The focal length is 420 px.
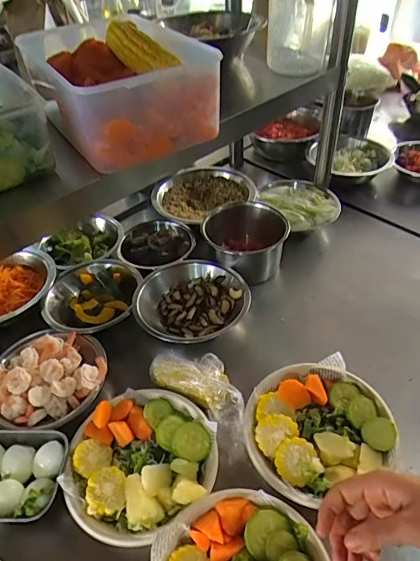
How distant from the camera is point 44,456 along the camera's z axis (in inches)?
20.60

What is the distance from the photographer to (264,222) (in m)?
0.776

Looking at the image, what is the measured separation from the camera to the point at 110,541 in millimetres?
452

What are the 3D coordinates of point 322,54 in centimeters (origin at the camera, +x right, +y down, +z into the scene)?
(18.7, -37.5, 69.9)

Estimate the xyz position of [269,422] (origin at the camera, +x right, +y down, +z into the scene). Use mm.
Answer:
(73, 173, 515)

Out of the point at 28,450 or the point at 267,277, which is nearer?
the point at 28,450

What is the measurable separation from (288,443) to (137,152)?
1.282 ft

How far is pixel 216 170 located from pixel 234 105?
0.143 metres

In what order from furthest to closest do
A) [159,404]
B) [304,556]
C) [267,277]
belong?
1. [267,277]
2. [159,404]
3. [304,556]

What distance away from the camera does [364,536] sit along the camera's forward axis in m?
0.339

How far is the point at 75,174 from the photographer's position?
0.602m

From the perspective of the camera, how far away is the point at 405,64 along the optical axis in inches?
53.26

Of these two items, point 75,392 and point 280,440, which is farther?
point 75,392

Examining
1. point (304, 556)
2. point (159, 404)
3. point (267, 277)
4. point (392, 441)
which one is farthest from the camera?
point (267, 277)

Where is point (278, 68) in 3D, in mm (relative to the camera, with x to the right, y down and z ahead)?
(114, -353, 701)

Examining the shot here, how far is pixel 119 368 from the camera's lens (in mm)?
674

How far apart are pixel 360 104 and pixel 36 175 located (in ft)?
3.121

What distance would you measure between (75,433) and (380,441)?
374mm

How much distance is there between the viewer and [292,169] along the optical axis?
107.8 centimetres

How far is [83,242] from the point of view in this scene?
2.605 ft

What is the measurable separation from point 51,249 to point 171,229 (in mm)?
238

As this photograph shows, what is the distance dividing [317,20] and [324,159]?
0.798ft

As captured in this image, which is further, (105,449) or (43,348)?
(43,348)
